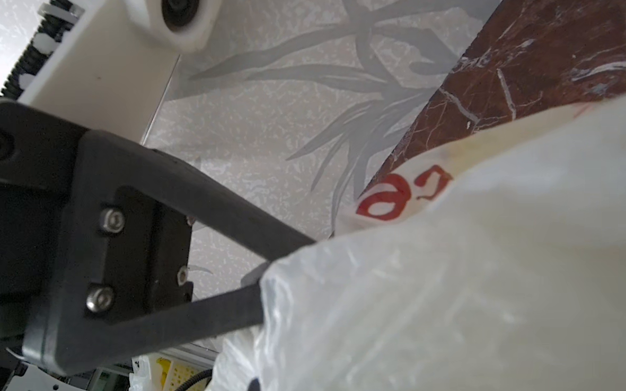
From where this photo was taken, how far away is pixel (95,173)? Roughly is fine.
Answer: The range from the camera to pixel (95,173) is 4 inches.
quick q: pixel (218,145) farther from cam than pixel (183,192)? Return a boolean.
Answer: true
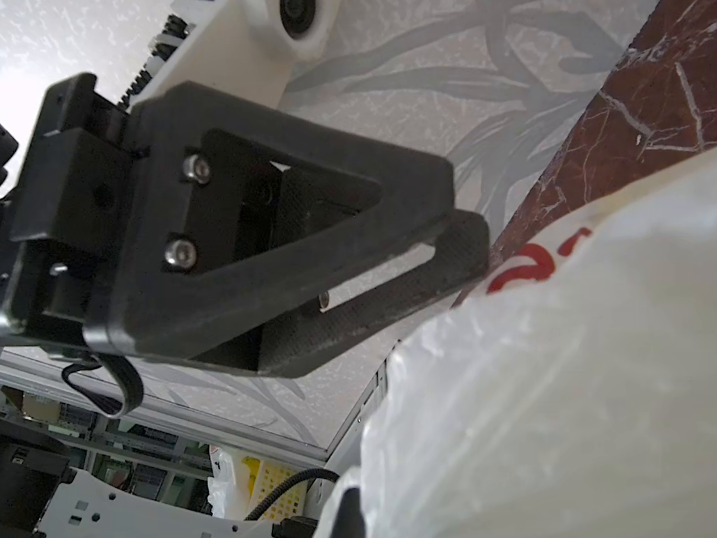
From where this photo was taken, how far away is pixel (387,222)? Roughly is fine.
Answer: The range from the camera to pixel (387,222) is 4 inches.
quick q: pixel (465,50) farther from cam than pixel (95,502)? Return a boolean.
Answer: true
